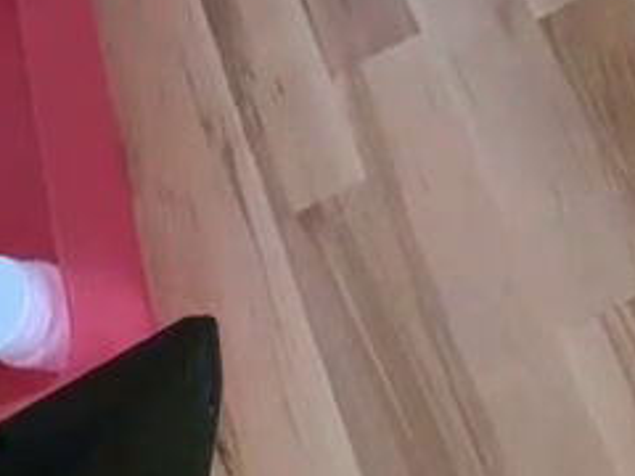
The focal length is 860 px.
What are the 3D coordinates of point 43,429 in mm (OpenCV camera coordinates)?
(-23, 16, 77)

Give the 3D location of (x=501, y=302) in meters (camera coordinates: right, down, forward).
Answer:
(0.070, 0.024, 0.319)

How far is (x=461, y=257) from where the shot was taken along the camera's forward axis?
328 mm

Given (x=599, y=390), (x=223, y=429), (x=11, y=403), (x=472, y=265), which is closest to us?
(x=599, y=390)

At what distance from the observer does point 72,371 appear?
31.3 cm

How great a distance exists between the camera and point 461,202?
13.11 inches

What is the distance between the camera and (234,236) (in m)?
0.369

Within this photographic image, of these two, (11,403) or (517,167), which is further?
(11,403)

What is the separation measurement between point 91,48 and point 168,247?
10.3 cm

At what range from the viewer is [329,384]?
0.339 m

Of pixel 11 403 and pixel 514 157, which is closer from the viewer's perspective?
pixel 514 157

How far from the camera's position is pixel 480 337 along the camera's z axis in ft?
1.047

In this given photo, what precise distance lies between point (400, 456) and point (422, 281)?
0.216 ft

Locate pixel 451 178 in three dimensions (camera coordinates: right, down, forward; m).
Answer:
(0.054, -0.024, 0.337)

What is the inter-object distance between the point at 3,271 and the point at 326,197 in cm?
12.4

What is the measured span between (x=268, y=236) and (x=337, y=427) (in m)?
0.083

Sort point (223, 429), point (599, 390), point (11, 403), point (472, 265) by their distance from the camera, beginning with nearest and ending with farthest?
point (599, 390), point (472, 265), point (223, 429), point (11, 403)

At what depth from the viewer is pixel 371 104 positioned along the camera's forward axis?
0.358m

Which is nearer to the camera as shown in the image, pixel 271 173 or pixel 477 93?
pixel 477 93

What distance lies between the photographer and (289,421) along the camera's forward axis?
0.342 m

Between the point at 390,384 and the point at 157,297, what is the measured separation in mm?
112

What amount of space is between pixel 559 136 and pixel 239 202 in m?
0.137

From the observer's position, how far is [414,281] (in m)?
0.334
